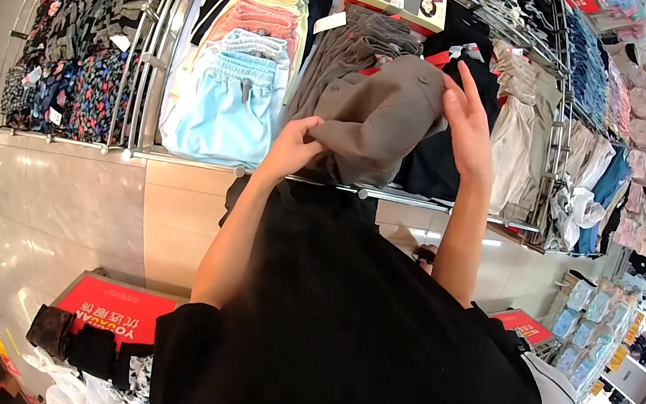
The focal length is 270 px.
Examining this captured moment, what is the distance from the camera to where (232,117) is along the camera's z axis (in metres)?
0.59

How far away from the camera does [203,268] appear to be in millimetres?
370

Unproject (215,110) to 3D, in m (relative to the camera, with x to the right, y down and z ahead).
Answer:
(-0.252, -0.216, 0.573)

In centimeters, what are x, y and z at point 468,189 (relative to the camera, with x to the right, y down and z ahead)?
(20.4, -1.8, 34.0)

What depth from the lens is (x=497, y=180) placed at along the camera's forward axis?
0.83m

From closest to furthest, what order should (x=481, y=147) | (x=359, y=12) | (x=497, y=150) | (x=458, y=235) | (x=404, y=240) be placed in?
(x=481, y=147)
(x=458, y=235)
(x=359, y=12)
(x=497, y=150)
(x=404, y=240)

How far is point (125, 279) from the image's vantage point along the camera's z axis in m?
1.26

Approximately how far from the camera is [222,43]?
0.50 meters

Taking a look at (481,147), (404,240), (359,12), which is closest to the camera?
(481,147)

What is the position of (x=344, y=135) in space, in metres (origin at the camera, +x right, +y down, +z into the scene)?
(0.032, -0.099, 0.395)

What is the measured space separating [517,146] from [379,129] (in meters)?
0.77

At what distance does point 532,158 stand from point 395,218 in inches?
38.91

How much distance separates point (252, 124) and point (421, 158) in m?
0.45

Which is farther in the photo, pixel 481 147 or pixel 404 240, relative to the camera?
pixel 404 240

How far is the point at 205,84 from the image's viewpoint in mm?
547

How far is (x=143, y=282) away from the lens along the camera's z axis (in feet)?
4.30

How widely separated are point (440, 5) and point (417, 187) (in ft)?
1.89

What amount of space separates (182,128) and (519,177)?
3.771 feet

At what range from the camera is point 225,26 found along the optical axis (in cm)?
49.9

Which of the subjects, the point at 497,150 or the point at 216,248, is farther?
the point at 497,150

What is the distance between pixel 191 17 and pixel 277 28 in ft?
0.96

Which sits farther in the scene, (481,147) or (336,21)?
(336,21)

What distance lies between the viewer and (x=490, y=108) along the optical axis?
625 millimetres
